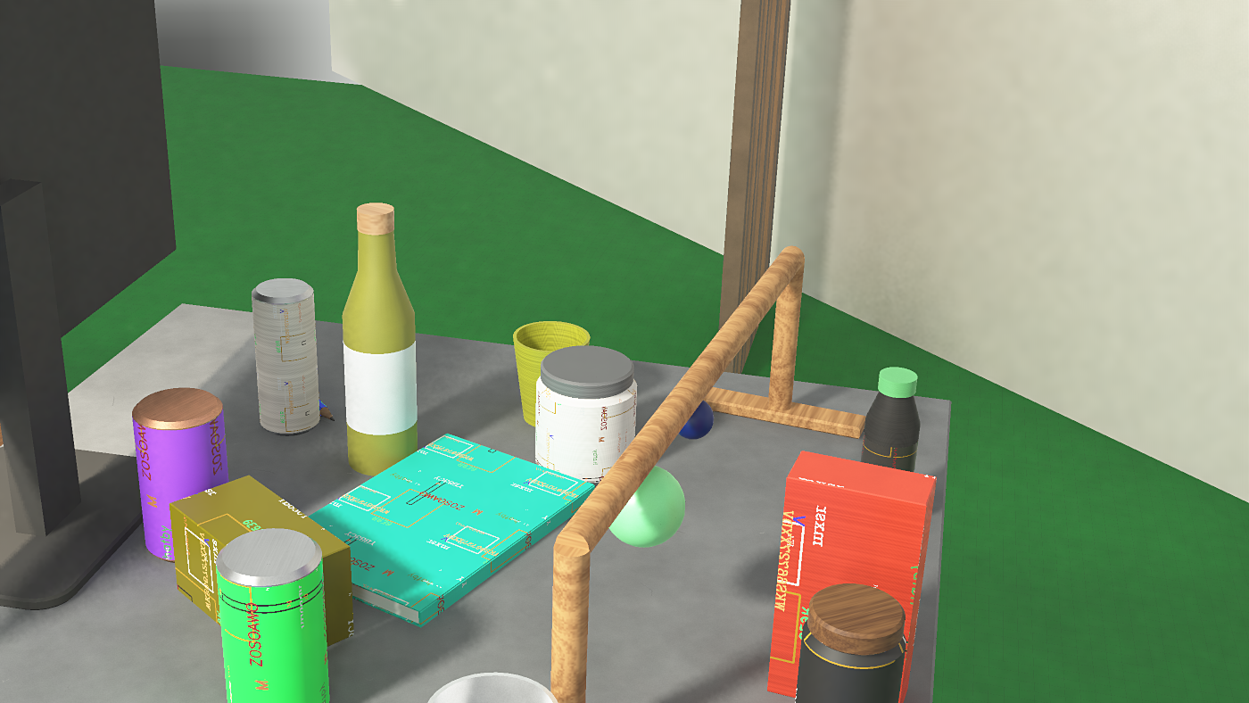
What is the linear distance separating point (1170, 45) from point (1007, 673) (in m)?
1.284

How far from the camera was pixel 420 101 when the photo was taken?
5391 millimetres

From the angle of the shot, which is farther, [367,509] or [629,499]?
[367,509]

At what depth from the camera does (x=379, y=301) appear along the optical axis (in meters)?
1.265

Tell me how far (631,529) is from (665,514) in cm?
2.5

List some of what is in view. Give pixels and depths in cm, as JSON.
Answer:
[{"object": "jar", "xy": [584, 410], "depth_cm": 128.6}]

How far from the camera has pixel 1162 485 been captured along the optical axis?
10.295 ft

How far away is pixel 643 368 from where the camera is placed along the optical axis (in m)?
1.542

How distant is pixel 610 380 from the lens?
4.224ft

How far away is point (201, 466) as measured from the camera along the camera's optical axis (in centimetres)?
115.8

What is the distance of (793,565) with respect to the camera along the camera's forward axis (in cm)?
102.3

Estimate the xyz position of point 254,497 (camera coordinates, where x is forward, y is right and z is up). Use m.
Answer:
(1.135, -0.271, -0.107)

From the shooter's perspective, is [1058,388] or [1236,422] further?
[1058,388]

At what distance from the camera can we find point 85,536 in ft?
3.937

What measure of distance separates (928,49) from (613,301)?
3.273ft

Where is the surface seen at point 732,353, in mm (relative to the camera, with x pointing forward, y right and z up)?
(1188, 83, -2)

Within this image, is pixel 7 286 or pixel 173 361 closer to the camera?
pixel 7 286

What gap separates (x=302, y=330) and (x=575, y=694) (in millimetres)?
514
